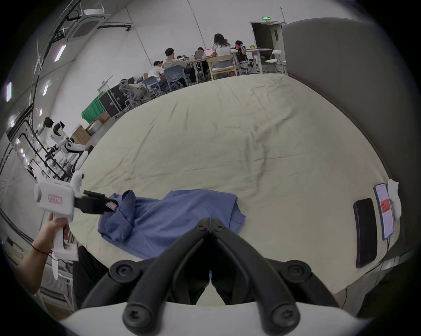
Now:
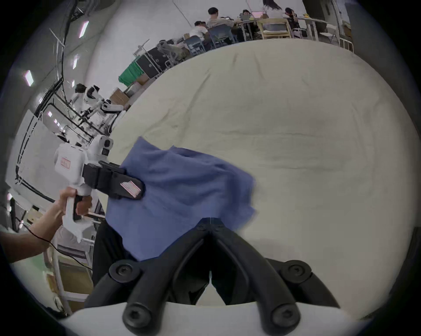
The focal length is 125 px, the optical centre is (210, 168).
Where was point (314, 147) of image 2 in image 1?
[206, 175]
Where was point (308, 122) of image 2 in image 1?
[205, 159]
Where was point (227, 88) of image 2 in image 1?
[160, 139]
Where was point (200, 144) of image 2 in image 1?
[140, 184]
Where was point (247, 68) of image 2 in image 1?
[179, 118]
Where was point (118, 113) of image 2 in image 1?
[80, 153]
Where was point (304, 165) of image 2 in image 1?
[196, 188]
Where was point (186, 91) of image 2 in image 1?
[135, 141]
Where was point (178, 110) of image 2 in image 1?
[128, 158]
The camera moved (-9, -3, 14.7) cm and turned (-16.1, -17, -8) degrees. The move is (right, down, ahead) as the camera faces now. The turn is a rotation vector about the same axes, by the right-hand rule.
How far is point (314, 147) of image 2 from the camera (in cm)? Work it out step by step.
In image 1: (206, 175)
Lens distortion: too large to triangulate
Depth ≈ 16.3 cm
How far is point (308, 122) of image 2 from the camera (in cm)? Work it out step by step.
In image 1: (205, 159)
Lens distortion: too large to triangulate
Depth ≈ 18.5 cm
